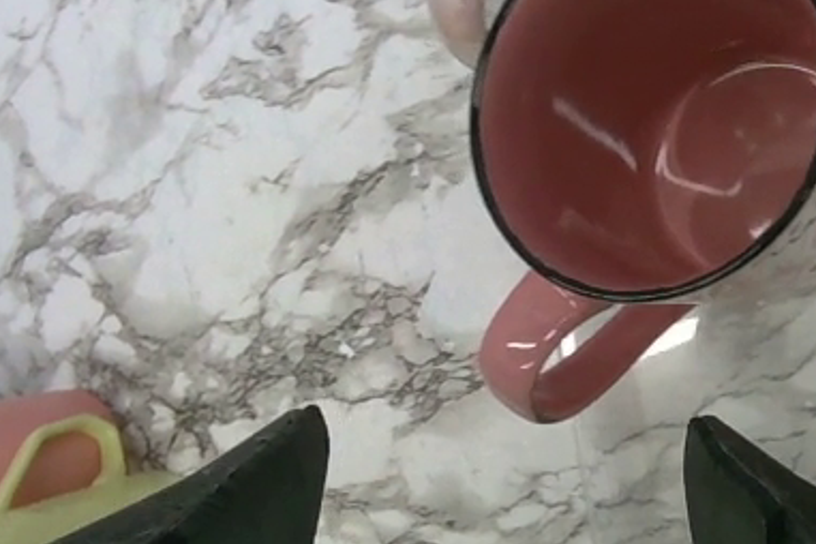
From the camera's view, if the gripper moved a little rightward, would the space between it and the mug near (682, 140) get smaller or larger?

smaller

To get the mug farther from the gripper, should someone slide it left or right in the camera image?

right

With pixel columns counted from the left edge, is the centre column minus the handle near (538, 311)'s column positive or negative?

negative

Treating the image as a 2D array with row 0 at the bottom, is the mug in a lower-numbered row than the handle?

no

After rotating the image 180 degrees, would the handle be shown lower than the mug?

no

